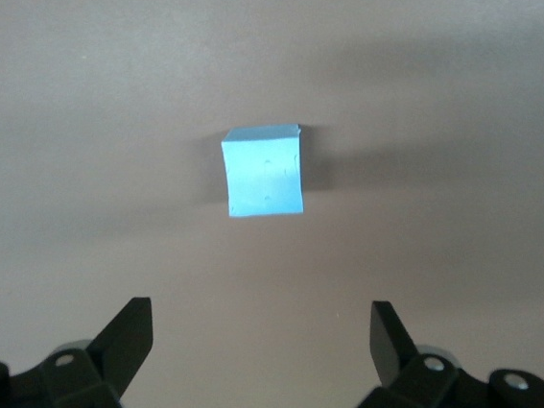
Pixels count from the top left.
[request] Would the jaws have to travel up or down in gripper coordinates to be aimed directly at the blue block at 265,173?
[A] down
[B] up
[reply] B
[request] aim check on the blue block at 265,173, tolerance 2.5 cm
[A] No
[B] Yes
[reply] A
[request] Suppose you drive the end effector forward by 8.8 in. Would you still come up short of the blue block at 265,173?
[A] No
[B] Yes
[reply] A
